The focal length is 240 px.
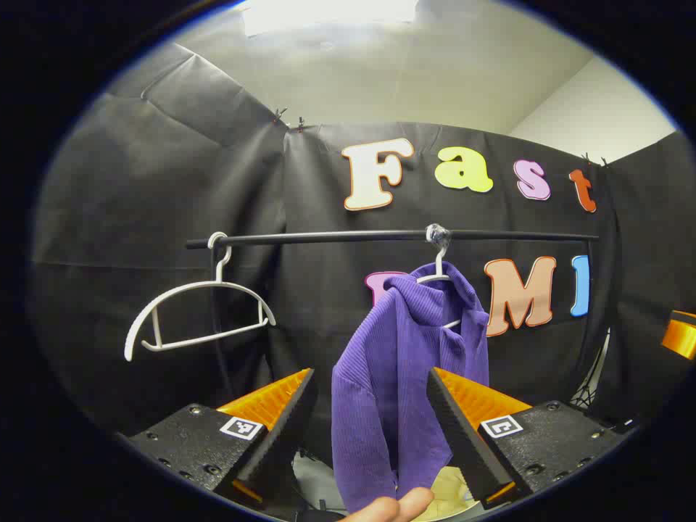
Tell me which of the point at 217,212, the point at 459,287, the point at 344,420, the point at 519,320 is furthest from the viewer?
the point at 519,320

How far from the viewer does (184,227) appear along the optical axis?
0.420 m

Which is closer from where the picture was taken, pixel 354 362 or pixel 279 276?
pixel 354 362

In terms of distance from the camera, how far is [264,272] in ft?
2.216

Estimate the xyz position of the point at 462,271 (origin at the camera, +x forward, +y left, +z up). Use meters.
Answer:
(0.646, -0.350, -0.036)

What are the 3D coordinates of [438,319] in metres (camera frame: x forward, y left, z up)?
(0.220, -0.094, -0.069)

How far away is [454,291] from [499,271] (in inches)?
17.00

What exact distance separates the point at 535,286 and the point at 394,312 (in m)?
0.679

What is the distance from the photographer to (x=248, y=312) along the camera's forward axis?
61.8 centimetres

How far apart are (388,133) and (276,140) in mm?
456

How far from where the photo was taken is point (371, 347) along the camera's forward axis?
0.198m

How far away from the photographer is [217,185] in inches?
20.25

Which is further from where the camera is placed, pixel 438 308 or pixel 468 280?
pixel 468 280

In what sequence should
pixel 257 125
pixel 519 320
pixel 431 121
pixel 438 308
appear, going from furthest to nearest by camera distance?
pixel 431 121, pixel 257 125, pixel 519 320, pixel 438 308

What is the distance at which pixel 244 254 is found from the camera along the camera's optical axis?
603 millimetres

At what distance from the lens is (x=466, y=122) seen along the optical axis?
1.663m

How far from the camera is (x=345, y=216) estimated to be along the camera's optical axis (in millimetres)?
757

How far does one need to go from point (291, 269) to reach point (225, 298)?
0.814 feet

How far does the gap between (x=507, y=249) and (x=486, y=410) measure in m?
0.731

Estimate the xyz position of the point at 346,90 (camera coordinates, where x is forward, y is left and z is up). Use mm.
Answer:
(1483, 65, 1675)

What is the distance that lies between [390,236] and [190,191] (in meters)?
0.476

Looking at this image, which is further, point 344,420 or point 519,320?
point 519,320

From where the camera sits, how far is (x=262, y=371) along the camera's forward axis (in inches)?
25.11
